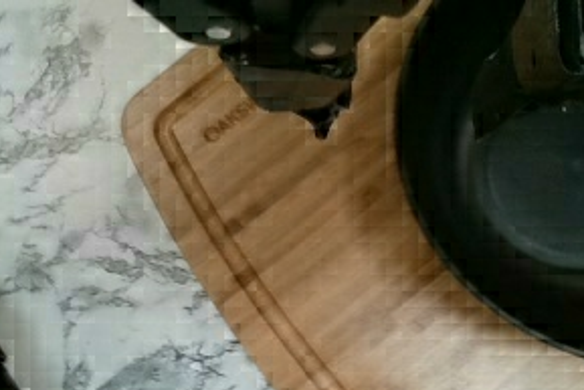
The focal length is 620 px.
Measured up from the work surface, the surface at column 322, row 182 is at 0.018 m.
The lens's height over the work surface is 0.303 m.
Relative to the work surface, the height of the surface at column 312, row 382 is 0.017 m.
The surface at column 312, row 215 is 0.018 m above the work surface.
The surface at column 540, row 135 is 0.017 m above the work surface.
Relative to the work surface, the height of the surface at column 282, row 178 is 0.018 m.
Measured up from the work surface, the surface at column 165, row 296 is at 0.000 m.
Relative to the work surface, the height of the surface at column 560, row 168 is 0.016 m.
